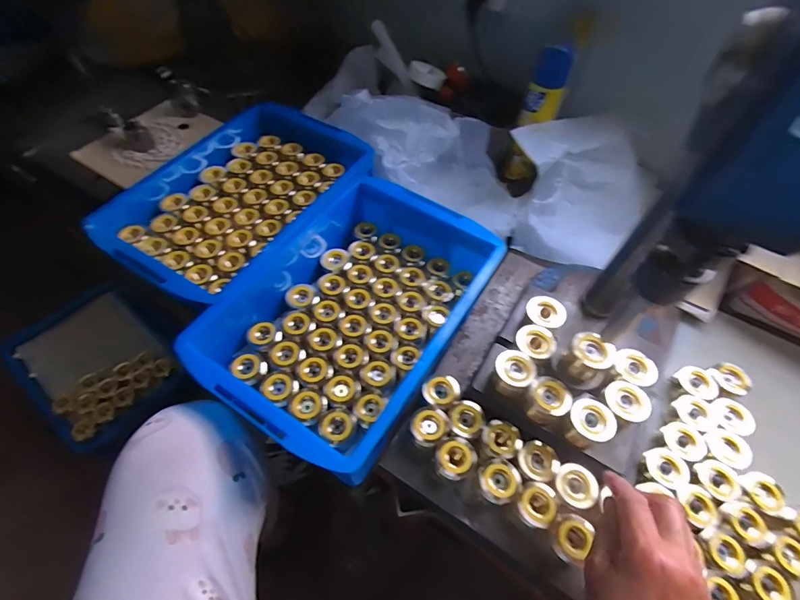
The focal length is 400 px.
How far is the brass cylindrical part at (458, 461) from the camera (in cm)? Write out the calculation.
Opposite edges: (456, 437), (456, 480)
True span ≈ 4.6 cm
Apparent span = 480 − 437 = 43 px
Distance from the camera = focal length × true span ÷ apparent span = 400 × 4.6 ÷ 43 = 42.8 cm
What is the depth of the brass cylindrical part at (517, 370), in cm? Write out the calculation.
Opposite edges: (514, 350), (514, 396)
True span ≈ 5.1 cm
Apparent span = 396 − 350 = 46 px
Distance from the camera = focal length × true span ÷ apparent span = 400 × 5.1 ÷ 46 = 44.3 cm
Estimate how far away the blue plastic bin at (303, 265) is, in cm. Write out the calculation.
Opposite edges: (405, 188), (255, 427)
True span ≈ 35.9 cm
Apparent span = √((405 − 255)² + (427 − 188)²) = 282 px
Distance from the camera = focal length × true span ÷ apparent span = 400 × 35.9 ÷ 282 = 50.9 cm
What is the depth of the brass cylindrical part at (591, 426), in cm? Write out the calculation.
Opposite edges: (566, 423), (617, 423)
True span ≈ 5.2 cm
Apparent span = 617 − 566 = 51 px
Distance from the camera = focal length × true span ÷ apparent span = 400 × 5.2 ÷ 51 = 40.8 cm
